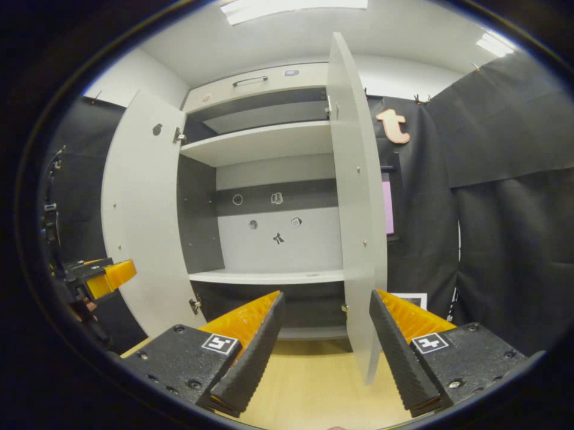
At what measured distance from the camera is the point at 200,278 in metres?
0.508

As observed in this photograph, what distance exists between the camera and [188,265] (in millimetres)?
531

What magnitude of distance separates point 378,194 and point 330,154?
0.565 meters

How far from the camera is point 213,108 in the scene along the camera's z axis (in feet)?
1.676

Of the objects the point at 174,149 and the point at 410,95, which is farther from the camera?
the point at 410,95

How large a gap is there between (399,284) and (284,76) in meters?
1.244

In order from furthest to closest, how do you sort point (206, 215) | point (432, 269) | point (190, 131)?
point (432, 269) → point (206, 215) → point (190, 131)

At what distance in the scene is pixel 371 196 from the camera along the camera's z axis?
7.34 inches

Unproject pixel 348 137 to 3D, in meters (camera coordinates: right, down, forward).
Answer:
(0.087, -0.133, 0.254)

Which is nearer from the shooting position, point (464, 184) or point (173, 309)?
point (173, 309)

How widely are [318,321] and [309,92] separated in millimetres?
892

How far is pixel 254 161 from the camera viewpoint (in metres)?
0.743

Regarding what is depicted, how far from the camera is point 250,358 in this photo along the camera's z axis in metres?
0.068

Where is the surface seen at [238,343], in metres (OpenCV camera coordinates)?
(-0.029, 0.072, 0.075)

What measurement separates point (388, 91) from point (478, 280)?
152.6 centimetres

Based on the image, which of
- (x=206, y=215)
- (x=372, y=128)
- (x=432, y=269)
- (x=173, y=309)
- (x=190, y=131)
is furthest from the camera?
(x=432, y=269)

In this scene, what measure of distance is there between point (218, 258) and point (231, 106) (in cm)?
63.7

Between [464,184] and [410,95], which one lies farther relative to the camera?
[410,95]

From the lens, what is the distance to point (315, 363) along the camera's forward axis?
19.56 inches

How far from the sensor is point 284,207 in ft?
2.397

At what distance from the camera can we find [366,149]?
0.186 m

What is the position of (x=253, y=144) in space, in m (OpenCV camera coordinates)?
(-0.109, -0.241, 0.549)

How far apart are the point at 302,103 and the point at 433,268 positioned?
3.869 ft
